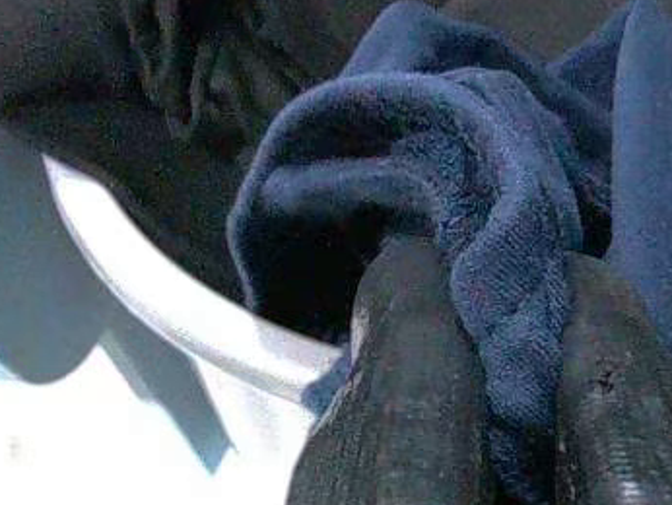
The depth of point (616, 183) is 0.183 meters.
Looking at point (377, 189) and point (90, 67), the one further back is point (90, 67).
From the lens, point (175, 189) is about 0.255 meters away.
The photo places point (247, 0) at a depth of 0.283 meters.
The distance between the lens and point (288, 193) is 0.120 meters.
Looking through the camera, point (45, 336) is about 0.324 meters away.
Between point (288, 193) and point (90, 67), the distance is 0.156 meters.
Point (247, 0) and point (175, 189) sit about 0.077 meters from each other.
